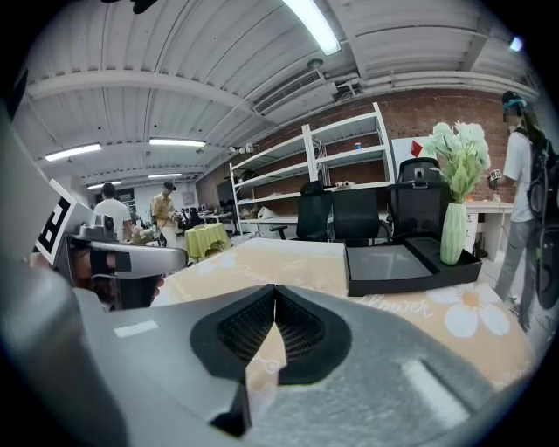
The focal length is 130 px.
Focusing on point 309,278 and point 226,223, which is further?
point 226,223

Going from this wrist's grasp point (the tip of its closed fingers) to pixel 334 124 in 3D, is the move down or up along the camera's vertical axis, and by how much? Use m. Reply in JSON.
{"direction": "up", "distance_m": 1.282}

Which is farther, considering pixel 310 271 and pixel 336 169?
pixel 336 169

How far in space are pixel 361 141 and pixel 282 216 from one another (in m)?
1.953

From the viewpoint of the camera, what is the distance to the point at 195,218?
4.362 m

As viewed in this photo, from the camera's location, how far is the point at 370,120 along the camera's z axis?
1.193 m

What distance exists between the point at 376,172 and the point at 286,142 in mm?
1483

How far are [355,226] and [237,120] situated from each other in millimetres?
3059

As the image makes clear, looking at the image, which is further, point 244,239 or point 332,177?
point 244,239

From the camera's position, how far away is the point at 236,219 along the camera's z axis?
391.9 cm

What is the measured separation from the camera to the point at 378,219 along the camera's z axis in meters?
1.112

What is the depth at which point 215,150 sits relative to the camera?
12.427ft

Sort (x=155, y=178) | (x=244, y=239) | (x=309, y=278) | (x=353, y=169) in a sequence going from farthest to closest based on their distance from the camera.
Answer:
(x=155, y=178) → (x=244, y=239) → (x=353, y=169) → (x=309, y=278)

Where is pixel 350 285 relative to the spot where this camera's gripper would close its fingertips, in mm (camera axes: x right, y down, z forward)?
(136, 60, 91)

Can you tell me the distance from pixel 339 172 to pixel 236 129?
103.52 inches

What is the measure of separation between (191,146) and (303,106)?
3.138 metres

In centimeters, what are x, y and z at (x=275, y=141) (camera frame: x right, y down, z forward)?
(-1.8, -177.8, 271.8)

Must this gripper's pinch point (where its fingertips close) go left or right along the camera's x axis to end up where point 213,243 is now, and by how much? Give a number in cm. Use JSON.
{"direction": "left", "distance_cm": 96.0}

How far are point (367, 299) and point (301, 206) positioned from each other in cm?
148.2

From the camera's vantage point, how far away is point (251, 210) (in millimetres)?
2838

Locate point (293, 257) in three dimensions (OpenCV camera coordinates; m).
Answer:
(0.055, 0.119, 0.404)

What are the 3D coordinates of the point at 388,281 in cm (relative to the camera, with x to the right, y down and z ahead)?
(18.8, 10.3, 17.0)

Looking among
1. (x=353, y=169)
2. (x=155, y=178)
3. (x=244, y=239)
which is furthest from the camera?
(x=155, y=178)

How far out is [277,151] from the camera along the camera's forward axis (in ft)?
7.186

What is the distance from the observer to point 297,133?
2.351 metres

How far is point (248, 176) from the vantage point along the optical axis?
273.6 cm

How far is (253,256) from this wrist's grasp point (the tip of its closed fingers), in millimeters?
369
